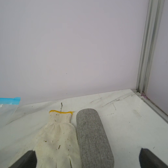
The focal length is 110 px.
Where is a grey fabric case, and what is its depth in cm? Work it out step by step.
Position in the image: (92, 143)
Edges: (79, 146), (108, 141)
Size in pixels = sqrt((108 - 79)**2 + (146 - 141)**2) = 29 px
Physical size ~ 5.7 cm
Depth = focal length * physical size / size in pixels = 110 * 5.7 / 29 = 21.6 cm
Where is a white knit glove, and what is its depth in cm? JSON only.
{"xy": [57, 143], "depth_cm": 24.5}
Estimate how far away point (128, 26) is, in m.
0.373
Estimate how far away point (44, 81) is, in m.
0.402
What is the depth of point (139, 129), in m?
0.274
